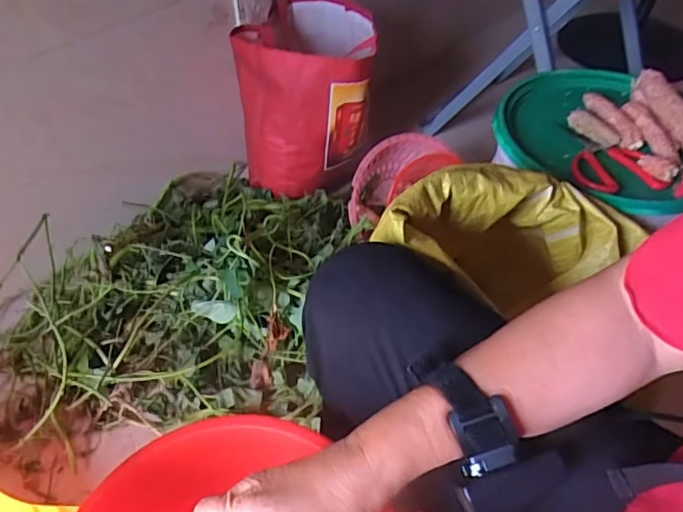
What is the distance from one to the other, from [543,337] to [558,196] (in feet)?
0.98

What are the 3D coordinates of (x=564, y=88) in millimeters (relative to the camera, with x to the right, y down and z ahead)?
(353, -266, 857)

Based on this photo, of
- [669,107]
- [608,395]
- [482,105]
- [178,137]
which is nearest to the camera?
[608,395]

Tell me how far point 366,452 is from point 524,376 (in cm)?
11.1

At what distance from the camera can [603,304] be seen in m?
0.35

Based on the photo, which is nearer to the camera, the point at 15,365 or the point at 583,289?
the point at 583,289

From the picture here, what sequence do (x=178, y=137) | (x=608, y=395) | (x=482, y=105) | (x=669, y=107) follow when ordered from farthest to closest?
(x=482, y=105) → (x=178, y=137) → (x=669, y=107) → (x=608, y=395)

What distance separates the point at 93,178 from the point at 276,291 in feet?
1.58

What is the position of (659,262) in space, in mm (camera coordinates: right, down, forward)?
(193, 4, 332)

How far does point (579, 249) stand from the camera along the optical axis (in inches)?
24.74

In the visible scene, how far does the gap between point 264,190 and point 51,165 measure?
42.0cm

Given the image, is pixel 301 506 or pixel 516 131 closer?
pixel 301 506

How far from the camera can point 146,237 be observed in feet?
3.13

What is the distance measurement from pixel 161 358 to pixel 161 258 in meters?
0.18

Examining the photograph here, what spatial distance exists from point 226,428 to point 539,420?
246 mm

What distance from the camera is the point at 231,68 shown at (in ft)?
3.42

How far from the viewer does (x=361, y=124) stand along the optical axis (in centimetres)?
105.7

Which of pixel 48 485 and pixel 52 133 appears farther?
pixel 52 133

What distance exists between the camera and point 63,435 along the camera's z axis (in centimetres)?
78.8

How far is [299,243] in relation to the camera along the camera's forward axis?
1033 mm

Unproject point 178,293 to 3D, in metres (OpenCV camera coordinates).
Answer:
(-0.273, 0.062, 0.873)

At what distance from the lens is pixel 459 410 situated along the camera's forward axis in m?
0.34

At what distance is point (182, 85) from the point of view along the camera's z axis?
1012 millimetres
